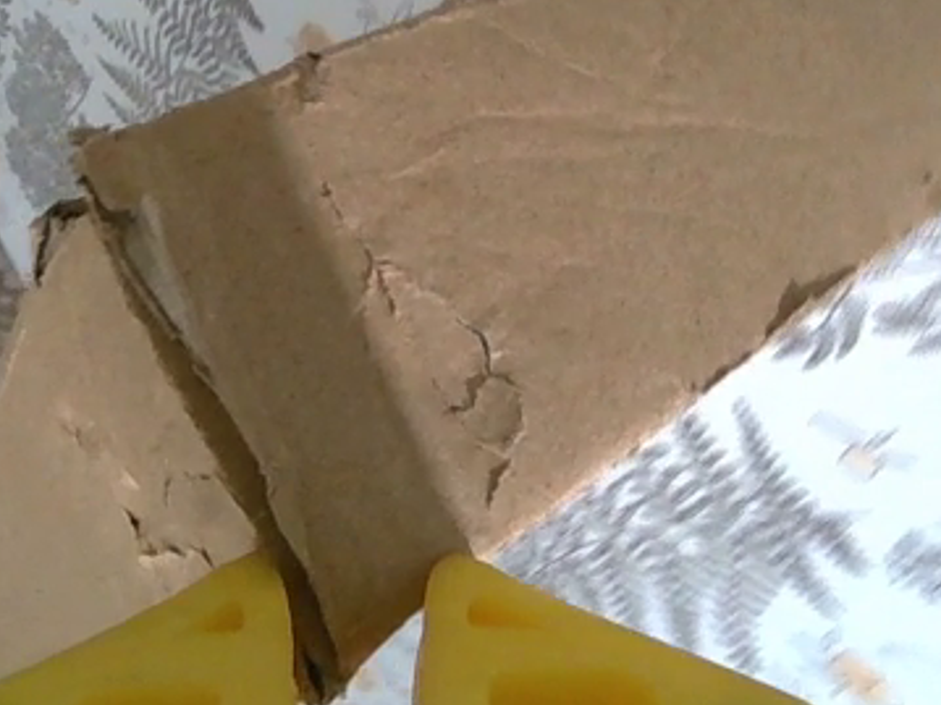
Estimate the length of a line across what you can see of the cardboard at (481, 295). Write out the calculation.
Actual size ≈ 5.1 cm
Endpoints: (298, 63), (612, 460)
Size in pixels = √((612 - 298)² + (460 - 63)²) = 506 px
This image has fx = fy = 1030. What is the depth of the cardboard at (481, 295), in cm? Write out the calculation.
Distance = focal length × actual size / size in pixels = 1030 × 5.1 / 506 = 10.4 cm
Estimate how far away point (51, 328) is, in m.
0.113
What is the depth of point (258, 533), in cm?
8.9
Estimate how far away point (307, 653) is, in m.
0.088
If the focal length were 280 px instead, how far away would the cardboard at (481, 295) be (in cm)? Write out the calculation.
Distance = focal length × actual size / size in pixels = 280 × 5.1 / 506 = 2.8 cm
